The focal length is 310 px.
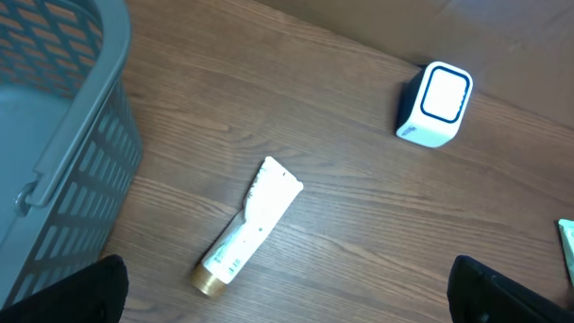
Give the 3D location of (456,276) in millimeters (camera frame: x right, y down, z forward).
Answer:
(47, 32, 85)

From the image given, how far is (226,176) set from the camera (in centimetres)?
48.1

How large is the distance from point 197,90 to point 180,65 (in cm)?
5.2

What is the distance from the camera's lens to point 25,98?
0.44m

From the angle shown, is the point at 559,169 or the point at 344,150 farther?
the point at 559,169

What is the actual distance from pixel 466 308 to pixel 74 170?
26.8 cm

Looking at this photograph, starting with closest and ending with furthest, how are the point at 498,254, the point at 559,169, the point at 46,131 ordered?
the point at 46,131 → the point at 498,254 → the point at 559,169

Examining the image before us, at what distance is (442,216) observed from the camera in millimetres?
539

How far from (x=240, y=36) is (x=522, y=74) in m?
0.52

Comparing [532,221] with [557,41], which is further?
[532,221]

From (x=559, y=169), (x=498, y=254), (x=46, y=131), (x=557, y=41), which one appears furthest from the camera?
(x=559, y=169)

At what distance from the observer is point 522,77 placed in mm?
564

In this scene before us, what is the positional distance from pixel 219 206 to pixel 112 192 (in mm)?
155

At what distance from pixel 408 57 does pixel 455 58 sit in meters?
0.08

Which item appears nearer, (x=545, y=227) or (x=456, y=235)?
(x=456, y=235)

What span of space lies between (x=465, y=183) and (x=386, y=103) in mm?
208

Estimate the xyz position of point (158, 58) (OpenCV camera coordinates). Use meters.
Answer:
(-0.214, -0.172, 0.506)

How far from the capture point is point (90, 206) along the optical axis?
0.30 meters

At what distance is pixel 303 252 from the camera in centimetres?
47.6

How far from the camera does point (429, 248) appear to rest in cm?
51.9

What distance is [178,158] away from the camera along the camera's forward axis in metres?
0.47

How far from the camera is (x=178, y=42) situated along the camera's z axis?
0.52 m

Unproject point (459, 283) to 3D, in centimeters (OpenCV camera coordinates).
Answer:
(4.7, 3.3, 8.3)
